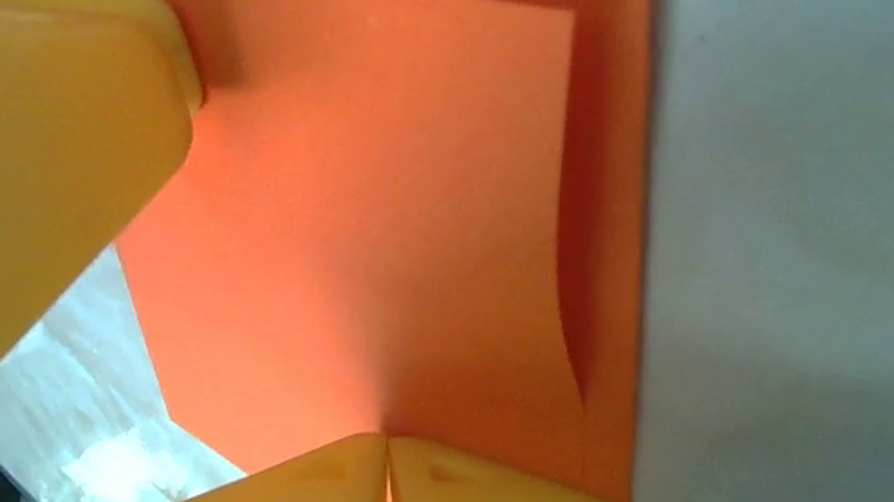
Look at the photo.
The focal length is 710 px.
**Question:** For the gripper to line up with the orange sheet seen at x=423, y=116, what vertical move in the gripper's frame is needed, in millimetres? Roughly is fine.
**Answer:** Up: 51 millimeters.

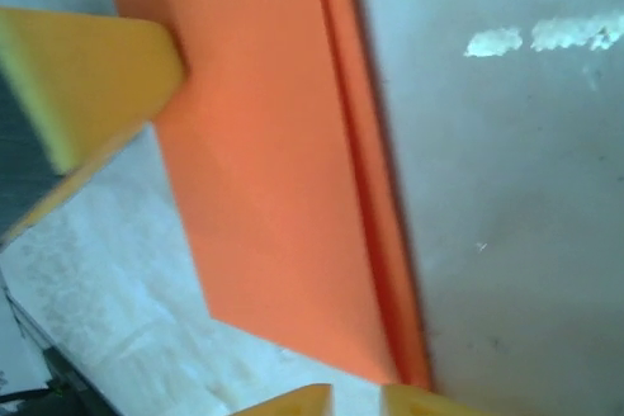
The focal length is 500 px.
**Question:** For the gripper to line up with the orange sheet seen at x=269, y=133, what vertical move in the gripper's frame is needed, in millimetres? Roughly is fine.
**Answer:** Up: 42 millimeters.

